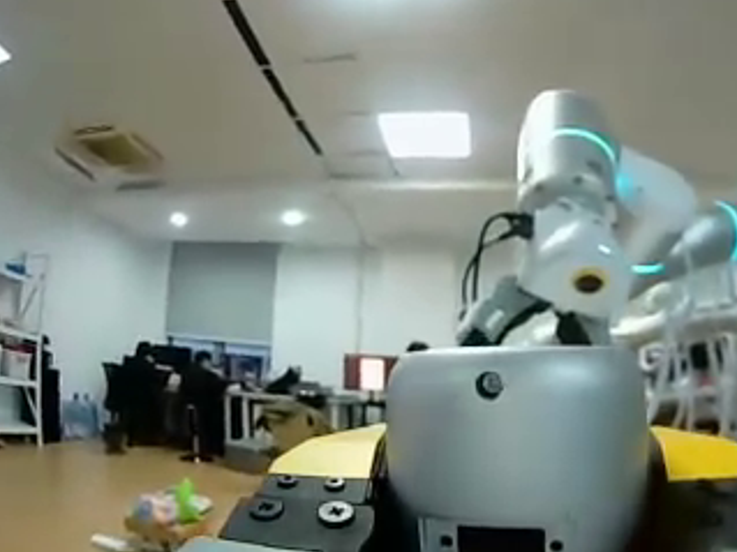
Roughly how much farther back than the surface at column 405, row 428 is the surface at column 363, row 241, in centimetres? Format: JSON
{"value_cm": 509.2}
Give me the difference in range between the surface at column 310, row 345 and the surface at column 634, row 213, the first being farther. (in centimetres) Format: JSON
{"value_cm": 464.1}
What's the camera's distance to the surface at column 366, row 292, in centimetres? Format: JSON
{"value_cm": 505.8}
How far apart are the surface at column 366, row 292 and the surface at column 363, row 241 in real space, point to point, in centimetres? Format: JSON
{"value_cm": 53.8}
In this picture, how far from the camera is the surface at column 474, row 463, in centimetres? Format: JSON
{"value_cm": 7.5}
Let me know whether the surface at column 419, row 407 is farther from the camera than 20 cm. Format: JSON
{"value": false}
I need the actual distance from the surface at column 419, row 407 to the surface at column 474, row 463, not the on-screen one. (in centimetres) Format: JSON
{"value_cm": 1.3}
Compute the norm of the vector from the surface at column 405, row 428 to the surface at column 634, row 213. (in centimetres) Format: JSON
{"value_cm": 45.8}
